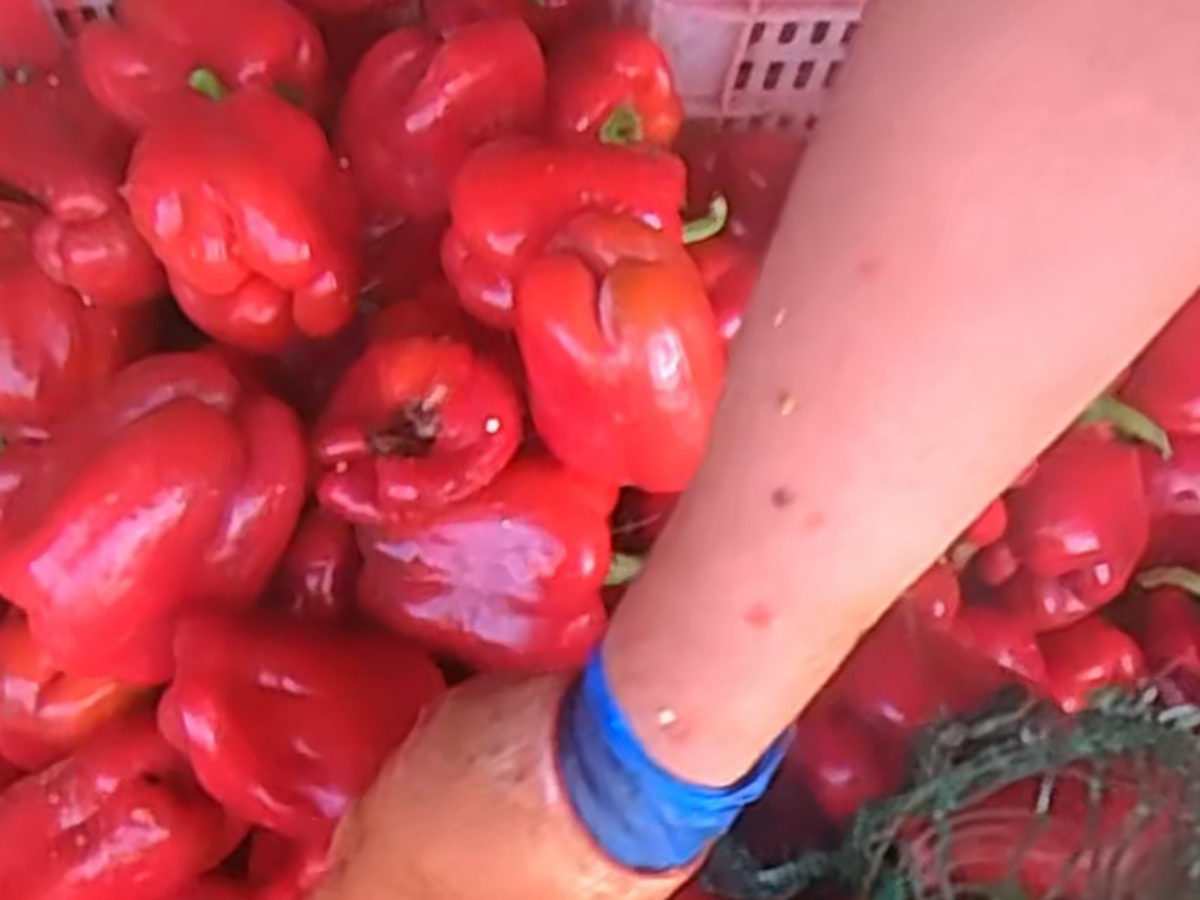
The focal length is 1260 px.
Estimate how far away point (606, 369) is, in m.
0.454
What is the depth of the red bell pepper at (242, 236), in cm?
55.7
